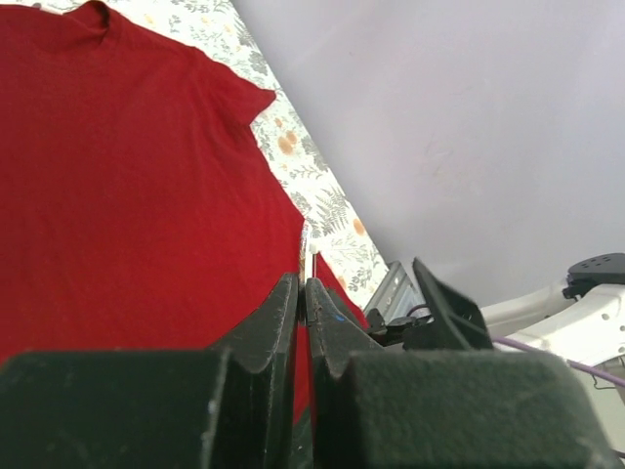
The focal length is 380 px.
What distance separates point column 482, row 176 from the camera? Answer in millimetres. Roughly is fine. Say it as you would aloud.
Seven hundred fifty-six millimetres
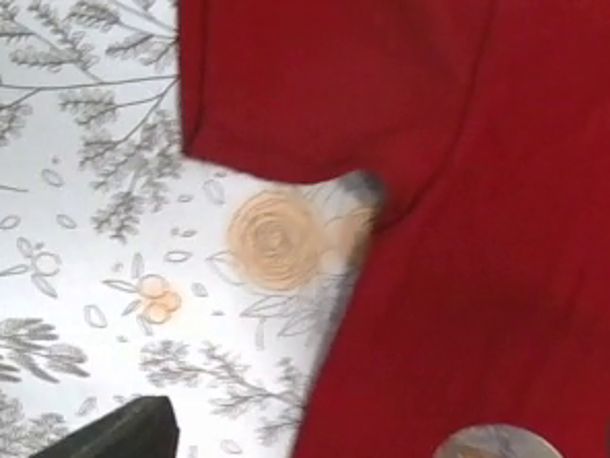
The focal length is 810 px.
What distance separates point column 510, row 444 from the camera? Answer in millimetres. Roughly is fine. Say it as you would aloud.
Two hundred thirty-eight millimetres
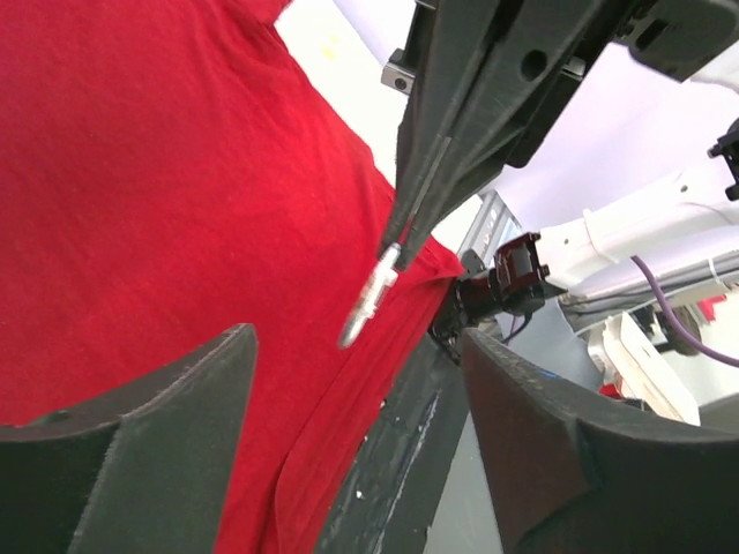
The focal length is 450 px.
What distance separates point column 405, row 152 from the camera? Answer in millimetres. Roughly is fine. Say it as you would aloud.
One hundred eighty-seven millimetres
